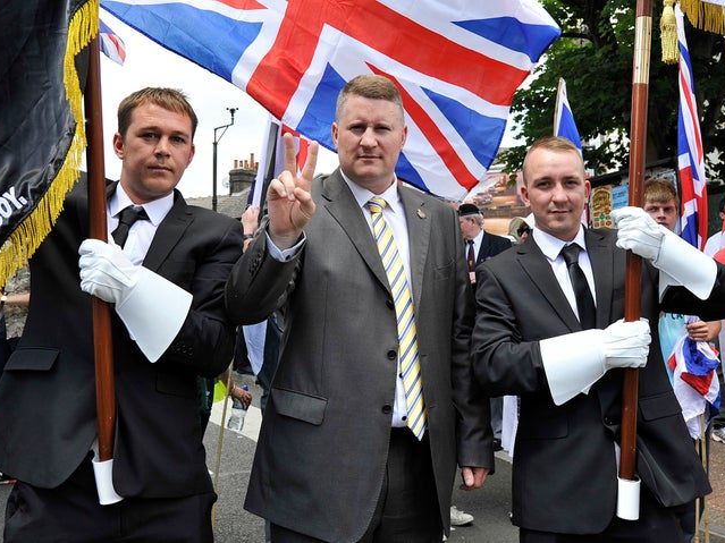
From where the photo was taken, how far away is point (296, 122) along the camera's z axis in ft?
13.6

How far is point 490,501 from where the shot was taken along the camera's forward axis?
219 inches

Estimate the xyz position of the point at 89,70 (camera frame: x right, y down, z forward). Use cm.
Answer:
(-86, -63, 233)

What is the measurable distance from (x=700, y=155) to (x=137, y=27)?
381cm

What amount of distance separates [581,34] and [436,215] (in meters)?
13.2

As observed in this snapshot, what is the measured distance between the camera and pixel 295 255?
7.59 ft

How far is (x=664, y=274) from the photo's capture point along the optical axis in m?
2.50

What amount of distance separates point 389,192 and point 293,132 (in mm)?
1875

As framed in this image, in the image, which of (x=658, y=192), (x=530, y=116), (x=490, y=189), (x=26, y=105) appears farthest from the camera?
(x=490, y=189)

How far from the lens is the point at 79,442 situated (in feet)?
7.33

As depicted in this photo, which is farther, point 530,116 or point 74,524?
point 530,116

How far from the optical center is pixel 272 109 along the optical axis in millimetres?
4103

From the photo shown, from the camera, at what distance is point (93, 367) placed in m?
2.32

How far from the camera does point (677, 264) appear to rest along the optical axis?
2.36m

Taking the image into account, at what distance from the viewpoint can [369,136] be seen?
8.41 feet

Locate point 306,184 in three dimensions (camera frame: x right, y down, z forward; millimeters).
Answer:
(-173, -273, 2294)

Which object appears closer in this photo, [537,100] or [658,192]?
[658,192]

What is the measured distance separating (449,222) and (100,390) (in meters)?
1.36

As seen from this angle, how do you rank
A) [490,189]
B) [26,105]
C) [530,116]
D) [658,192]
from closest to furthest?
[26,105] → [658,192] → [530,116] → [490,189]

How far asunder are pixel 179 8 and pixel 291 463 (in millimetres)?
2581

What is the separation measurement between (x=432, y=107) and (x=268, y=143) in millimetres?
1429

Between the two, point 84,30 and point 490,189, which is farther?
point 490,189

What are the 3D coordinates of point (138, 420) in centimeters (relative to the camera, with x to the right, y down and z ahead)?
(-70, 46, 231)
